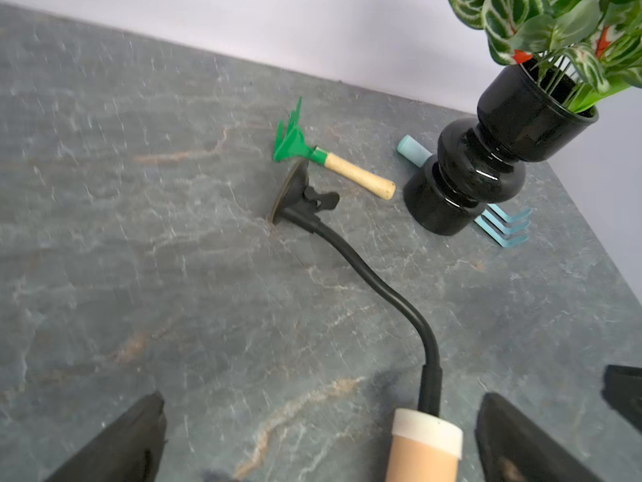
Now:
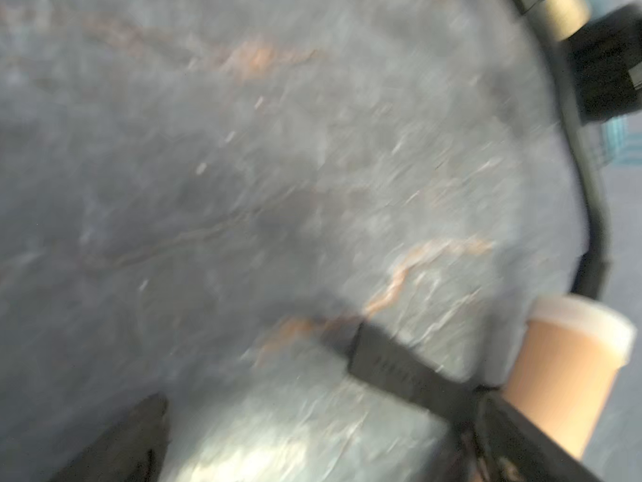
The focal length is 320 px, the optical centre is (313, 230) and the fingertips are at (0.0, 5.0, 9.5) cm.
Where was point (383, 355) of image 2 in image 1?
out of view
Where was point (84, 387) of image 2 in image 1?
out of view
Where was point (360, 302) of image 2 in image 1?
[230, 470]
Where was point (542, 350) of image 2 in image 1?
[394, 462]
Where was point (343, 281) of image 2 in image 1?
[212, 459]
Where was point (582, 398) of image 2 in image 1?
out of view
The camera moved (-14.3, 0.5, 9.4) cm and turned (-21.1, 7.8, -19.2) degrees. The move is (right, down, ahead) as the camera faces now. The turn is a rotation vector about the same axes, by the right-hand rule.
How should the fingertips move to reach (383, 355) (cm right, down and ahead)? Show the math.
Same point in image 1: out of view, so can't triangulate
Depth ≈ 15.1 cm
Right of the camera ≈ 3.3 cm
Down from the camera ≈ 5.5 cm
Offset = (right, down, depth) - fingertips = (3.3, 5.5, 15.1) - (0.0, 5.0, 9.5) = (3.3, 0.5, 5.6) cm
If I closed now, would that point be between the fingertips? no
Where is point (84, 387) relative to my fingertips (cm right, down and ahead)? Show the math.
Same point in image 1: out of view, so can't triangulate
Depth ≈ 8.8 cm
Right of the camera ≈ -6.3 cm
Down from the camera ≈ 4.0 cm
Offset = (right, down, depth) - fingertips = (-6.3, 4.0, 8.8) - (0.0, 5.0, 9.5) = (-6.3, -1.0, -0.7) cm
If I closed now, would that point be between the fingertips? no
